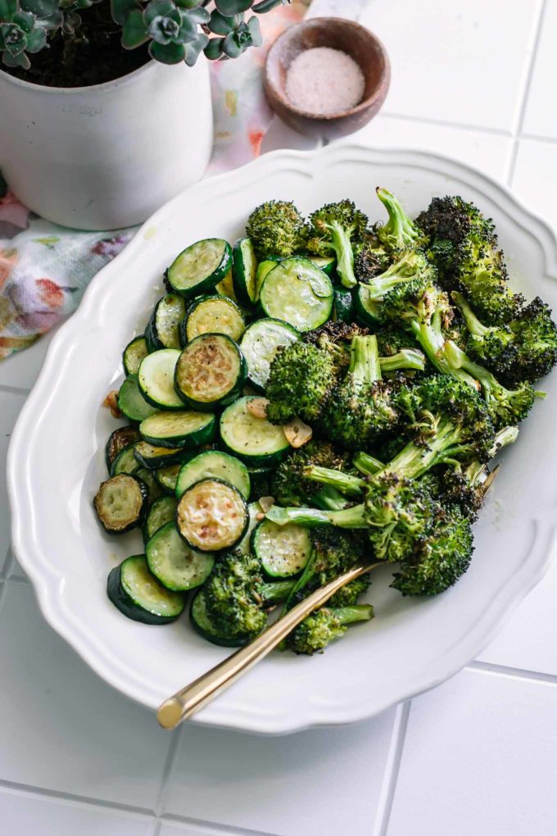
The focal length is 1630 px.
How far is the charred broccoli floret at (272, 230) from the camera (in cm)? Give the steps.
Edges: (245, 230), (306, 230)
Actual size ≈ 3.3 cm
Apparent size = 306 - 245 = 61 px
Depth = focal length * actual size / apparent size = 1630 * 3.3 / 61 = 88.2 cm
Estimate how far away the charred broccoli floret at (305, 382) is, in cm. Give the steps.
Edges: (304, 342), (304, 421)
Actual size ≈ 4.0 cm
Apparent size = 421 - 342 = 79 px
Depth = focal length * actual size / apparent size = 1630 * 4.0 / 79 = 82.5 cm
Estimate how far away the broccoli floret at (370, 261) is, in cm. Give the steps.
Edges: (367, 241), (367, 282)
Actual size ≈ 2.2 cm
Apparent size = 282 - 241 = 41 px
Depth = focal length * actual size / apparent size = 1630 * 2.2 / 41 = 87.5 cm
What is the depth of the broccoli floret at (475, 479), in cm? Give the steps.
Edges: (516, 425), (469, 518)
Actual size ≈ 5.3 cm
Apparent size = sqrt((516 - 469)^2 + (518 - 425)^2) = 104 px
Depth = focal length * actual size / apparent size = 1630 * 5.3 / 104 = 83.1 cm
